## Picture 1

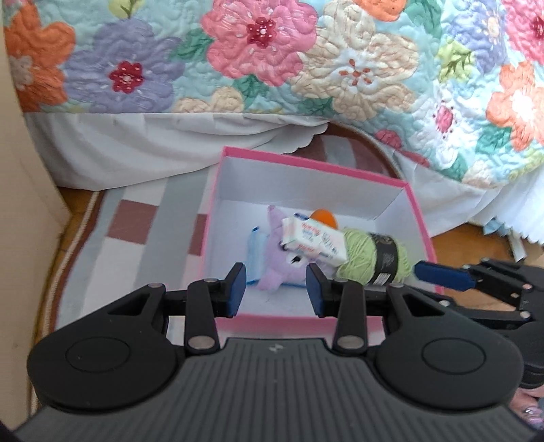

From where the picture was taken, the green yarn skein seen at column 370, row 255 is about 312 millimetres away.
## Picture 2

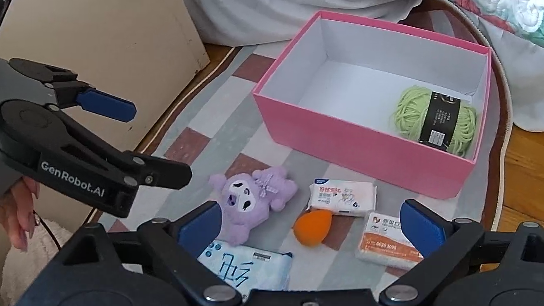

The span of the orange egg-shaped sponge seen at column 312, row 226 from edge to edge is 42 millimetres.
